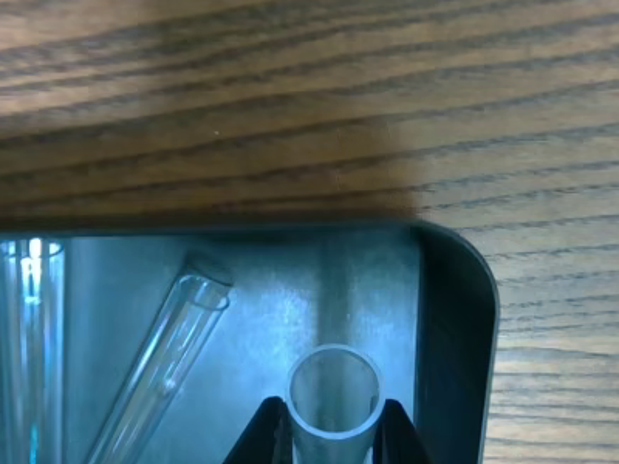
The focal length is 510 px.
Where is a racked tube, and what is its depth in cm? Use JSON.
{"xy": [28, 257], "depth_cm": 14.9}
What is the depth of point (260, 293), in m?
0.154
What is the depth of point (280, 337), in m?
0.159
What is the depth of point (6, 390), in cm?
16.4
